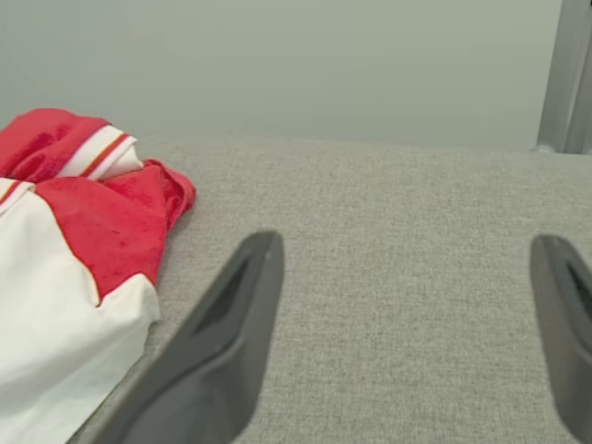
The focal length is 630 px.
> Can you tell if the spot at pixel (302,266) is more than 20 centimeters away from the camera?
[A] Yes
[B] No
A
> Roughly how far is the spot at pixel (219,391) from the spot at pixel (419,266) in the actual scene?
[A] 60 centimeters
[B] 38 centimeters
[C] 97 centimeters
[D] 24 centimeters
D
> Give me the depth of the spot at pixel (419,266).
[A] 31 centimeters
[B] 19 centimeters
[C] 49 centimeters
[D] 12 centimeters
A
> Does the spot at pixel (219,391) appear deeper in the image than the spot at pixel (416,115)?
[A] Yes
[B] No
B
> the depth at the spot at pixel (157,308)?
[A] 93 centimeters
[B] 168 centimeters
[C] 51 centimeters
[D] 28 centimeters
D
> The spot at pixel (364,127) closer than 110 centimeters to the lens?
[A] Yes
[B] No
A
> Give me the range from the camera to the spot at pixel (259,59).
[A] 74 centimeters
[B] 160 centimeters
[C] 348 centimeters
A
